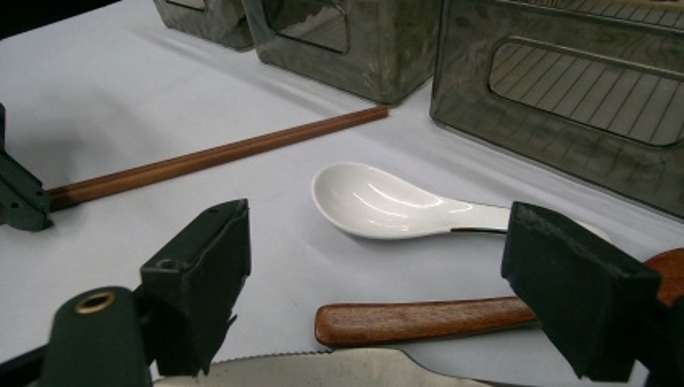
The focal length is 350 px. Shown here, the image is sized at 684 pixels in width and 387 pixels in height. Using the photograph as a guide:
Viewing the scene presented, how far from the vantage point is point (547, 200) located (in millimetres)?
172

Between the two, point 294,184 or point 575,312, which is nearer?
point 575,312

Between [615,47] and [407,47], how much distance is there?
111mm

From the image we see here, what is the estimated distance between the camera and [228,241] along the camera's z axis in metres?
0.078

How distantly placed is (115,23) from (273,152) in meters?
0.369

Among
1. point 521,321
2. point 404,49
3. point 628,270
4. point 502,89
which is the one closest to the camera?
point 628,270

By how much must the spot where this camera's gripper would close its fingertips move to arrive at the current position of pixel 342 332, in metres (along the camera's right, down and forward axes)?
(-0.008, 0.047, 0.021)

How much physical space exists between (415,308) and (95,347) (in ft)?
0.359

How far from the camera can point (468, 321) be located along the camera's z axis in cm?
13.1

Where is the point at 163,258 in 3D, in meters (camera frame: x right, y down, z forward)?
(-0.033, 0.012, 0.065)

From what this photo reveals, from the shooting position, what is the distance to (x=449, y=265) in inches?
6.05

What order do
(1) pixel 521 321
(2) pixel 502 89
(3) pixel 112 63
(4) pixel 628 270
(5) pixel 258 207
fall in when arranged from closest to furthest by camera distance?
1. (4) pixel 628 270
2. (1) pixel 521 321
3. (5) pixel 258 207
4. (2) pixel 502 89
5. (3) pixel 112 63

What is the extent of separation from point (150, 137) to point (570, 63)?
0.307 meters

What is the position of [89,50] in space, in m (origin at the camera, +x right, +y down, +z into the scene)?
(-0.275, -0.156, 0.379)

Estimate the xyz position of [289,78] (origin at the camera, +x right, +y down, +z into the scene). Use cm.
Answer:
(-4.2, -9.4, 28.5)

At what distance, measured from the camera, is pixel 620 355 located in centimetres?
6.5

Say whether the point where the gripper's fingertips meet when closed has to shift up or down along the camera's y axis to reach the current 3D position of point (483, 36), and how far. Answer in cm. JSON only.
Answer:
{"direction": "up", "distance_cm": 8.2}

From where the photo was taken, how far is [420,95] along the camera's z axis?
0.805 feet

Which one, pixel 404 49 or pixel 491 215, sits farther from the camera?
pixel 404 49

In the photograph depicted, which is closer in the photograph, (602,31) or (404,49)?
(602,31)

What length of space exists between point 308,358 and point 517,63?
0.247 meters

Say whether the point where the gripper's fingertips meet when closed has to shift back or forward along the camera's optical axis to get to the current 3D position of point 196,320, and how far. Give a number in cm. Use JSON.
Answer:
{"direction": "back", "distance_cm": 4.8}

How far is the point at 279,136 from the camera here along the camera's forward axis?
0.225m

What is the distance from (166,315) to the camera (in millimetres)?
63

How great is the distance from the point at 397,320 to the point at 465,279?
0.036m

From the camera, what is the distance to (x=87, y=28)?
0.428 metres

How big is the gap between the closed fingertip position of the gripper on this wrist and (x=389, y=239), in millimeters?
57
